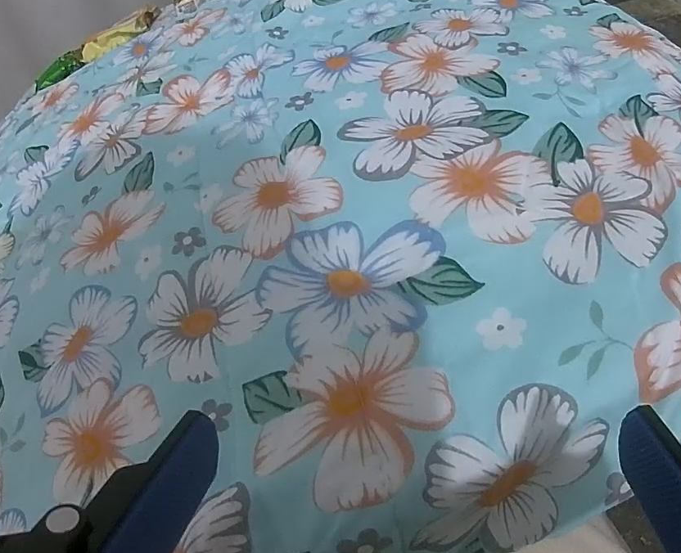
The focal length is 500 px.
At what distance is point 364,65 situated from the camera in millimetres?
321

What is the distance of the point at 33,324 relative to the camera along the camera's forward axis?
0.848ft

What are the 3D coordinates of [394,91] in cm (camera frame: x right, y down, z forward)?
(3.1, -11.4, 29.5)

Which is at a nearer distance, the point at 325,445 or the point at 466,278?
the point at 325,445

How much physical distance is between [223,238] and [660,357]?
0.207 meters

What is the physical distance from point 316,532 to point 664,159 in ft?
0.783

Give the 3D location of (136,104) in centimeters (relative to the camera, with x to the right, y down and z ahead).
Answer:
(-16.8, -13.6, 36.7)

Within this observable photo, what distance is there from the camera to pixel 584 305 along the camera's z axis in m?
0.180

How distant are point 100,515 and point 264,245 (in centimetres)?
17.9

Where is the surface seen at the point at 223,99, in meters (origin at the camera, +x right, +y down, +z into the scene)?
(-0.086, -0.125, 0.340)

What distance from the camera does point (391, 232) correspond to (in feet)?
0.745

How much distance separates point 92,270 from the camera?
0.268 m

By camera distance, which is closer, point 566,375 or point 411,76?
point 566,375

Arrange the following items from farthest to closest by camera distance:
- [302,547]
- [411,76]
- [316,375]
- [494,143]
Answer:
[411,76], [494,143], [316,375], [302,547]

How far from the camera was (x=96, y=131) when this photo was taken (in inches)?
14.56

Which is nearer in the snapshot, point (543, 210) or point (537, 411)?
point (537, 411)

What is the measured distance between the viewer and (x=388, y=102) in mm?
290

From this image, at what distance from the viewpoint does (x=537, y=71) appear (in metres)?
0.276

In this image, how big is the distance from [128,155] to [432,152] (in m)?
0.215

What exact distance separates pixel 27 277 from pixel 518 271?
292mm

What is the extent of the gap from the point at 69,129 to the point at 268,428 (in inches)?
13.54

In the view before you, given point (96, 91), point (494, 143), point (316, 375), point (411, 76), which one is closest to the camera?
point (316, 375)

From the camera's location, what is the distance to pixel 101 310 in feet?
0.814
